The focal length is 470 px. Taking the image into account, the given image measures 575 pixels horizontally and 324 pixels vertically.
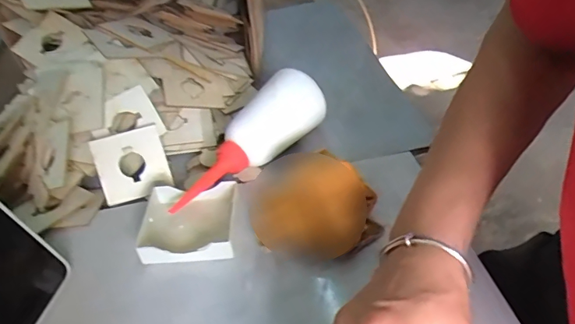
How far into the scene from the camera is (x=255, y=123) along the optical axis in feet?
1.407

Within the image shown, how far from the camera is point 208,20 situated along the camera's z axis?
55.1cm

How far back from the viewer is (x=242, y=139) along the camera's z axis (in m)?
0.427

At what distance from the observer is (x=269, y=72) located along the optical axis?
0.577 metres

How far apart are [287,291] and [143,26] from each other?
0.358 m

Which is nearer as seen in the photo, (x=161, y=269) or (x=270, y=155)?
(x=161, y=269)

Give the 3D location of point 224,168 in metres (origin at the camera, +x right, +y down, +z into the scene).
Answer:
(-0.057, 0.006, 0.422)

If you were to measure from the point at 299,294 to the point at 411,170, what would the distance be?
0.592 feet

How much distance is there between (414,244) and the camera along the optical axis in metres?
0.273

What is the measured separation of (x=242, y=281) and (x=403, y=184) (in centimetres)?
19.1

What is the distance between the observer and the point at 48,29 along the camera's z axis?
0.527 meters

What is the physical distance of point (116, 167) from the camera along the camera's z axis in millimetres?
436

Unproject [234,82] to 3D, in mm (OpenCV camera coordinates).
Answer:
(-60, -89, 527)

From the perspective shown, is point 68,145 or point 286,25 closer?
point 68,145

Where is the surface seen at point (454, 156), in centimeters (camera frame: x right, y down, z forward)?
(10.6, -0.3, 29.5)

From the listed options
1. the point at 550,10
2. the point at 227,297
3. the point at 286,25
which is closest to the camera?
the point at 550,10

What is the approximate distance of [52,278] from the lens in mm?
444

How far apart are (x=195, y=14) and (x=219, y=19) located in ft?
0.108

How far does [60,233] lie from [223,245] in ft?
0.502

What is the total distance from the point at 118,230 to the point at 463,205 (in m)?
0.278

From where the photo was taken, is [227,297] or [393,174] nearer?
[227,297]

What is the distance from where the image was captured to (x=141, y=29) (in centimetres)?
53.4

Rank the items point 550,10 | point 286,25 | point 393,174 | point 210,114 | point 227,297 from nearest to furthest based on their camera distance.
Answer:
point 550,10 < point 227,297 < point 393,174 < point 210,114 < point 286,25
